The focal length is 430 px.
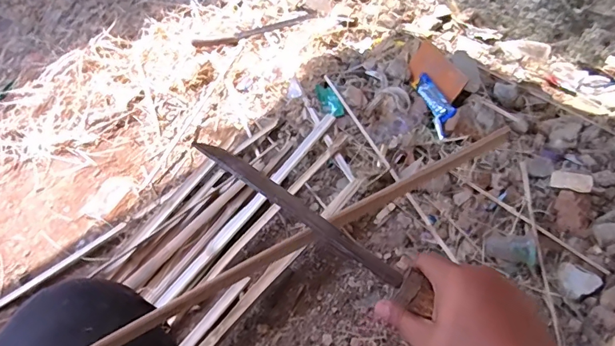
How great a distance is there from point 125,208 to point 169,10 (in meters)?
0.717

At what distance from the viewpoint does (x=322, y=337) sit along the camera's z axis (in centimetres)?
81.3

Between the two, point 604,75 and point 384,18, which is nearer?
point 604,75

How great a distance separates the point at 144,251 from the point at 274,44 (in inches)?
28.21

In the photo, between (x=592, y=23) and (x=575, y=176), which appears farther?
(x=592, y=23)

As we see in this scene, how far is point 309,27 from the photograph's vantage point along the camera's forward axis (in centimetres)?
129.4

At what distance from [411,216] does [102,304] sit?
0.690 metres

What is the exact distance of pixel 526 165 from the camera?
1.003m

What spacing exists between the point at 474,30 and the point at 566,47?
26.6 centimetres

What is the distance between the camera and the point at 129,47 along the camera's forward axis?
131.4cm

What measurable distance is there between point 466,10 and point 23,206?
1.392 meters

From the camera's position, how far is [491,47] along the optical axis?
1.323 meters

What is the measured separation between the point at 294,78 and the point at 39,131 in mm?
703

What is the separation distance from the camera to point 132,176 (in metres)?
1.068

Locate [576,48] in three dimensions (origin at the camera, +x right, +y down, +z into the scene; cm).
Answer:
(78.2, -36.1, 125.8)

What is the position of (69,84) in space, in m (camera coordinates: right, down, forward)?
(-0.661, -0.245, 1.201)

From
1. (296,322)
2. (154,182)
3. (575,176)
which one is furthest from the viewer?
(154,182)

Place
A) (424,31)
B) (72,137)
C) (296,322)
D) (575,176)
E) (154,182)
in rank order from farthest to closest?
(424,31) > (72,137) > (154,182) > (575,176) > (296,322)

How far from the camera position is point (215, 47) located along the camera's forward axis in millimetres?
1298

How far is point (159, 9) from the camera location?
4.564ft

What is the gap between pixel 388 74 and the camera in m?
1.180

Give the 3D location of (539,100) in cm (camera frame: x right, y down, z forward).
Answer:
(61.1, -19.2, 114.1)

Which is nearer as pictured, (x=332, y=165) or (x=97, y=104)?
(x=332, y=165)
